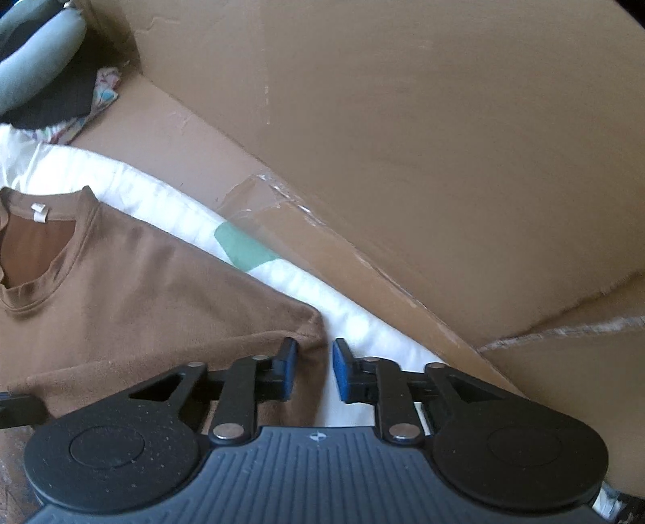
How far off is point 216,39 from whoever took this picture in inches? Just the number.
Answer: 6.4
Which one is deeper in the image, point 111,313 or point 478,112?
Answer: point 111,313
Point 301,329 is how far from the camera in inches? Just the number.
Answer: 6.7
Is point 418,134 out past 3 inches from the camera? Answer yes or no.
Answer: yes
